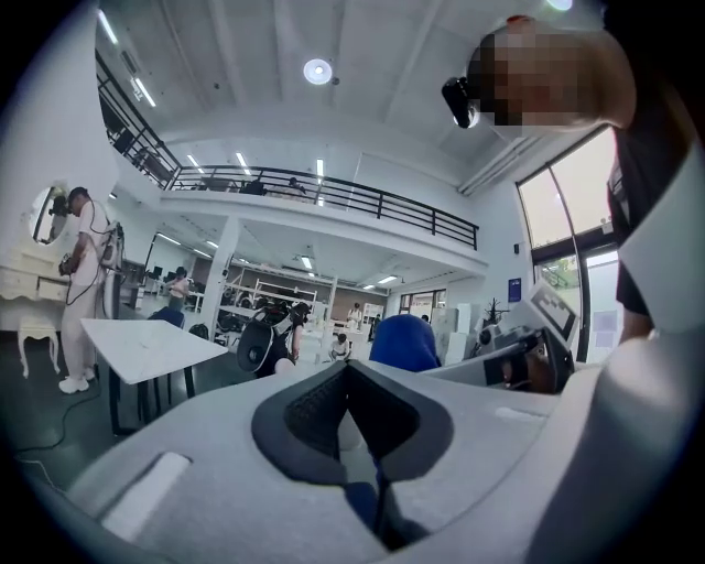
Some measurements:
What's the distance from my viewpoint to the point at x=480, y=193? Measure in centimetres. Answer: That's 358.9 centimetres.
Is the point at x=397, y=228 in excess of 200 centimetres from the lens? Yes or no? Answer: yes
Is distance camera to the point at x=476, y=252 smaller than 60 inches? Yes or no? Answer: no
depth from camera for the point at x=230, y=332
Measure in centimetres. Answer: About 254.3 centimetres from the camera.
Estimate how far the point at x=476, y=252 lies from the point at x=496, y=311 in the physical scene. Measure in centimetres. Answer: My estimate is 139.2 centimetres.
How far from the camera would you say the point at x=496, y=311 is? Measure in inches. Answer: Somewhere near 100.8 inches.
